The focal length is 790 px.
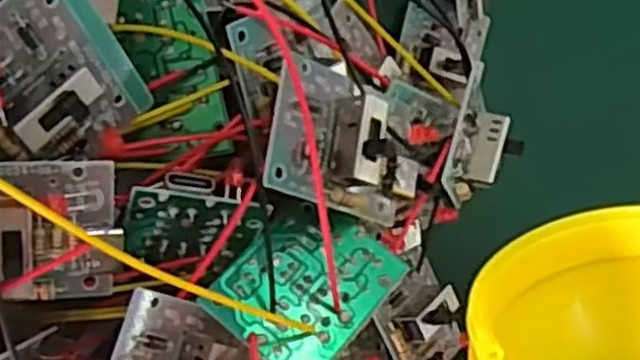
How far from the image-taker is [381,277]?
6.15 inches

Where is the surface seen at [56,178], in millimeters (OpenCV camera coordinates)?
(-45, 0, 131)

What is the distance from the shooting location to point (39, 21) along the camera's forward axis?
0.127m

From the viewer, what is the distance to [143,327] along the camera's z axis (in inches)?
5.27

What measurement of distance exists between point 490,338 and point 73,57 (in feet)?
0.295

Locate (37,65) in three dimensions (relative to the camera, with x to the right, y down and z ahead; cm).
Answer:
(-4.8, -1.9, 13.0)

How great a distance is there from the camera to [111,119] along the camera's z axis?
145mm

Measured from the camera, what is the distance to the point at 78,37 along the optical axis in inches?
5.26

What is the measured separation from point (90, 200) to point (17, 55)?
2.7cm

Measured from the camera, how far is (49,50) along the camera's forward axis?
0.427 ft

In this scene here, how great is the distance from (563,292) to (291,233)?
0.053 metres

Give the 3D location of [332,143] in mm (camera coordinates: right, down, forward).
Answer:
(2, -7, 154)

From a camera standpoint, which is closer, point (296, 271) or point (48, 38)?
point (48, 38)

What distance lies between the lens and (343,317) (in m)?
0.148

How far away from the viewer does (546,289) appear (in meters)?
0.159

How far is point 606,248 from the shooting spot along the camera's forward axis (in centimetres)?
16.0

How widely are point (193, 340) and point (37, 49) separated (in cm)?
5.8

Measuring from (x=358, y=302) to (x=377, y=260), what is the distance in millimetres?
10
